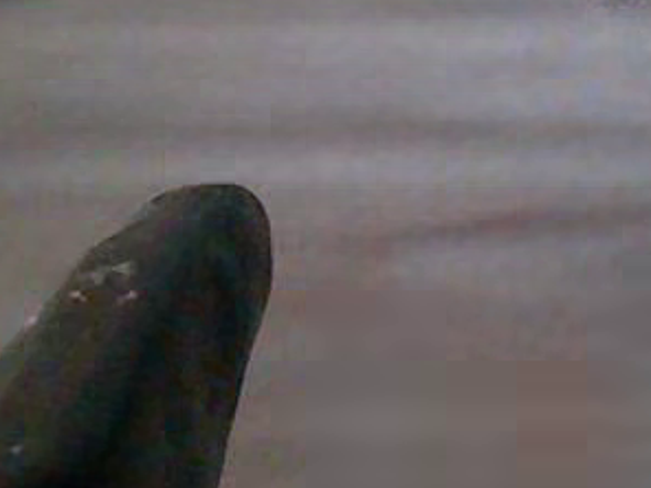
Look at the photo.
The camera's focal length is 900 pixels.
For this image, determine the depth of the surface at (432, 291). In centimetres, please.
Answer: 19.1 cm.
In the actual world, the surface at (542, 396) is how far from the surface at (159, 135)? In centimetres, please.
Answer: 12.6 cm.
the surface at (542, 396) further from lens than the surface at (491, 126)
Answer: No.
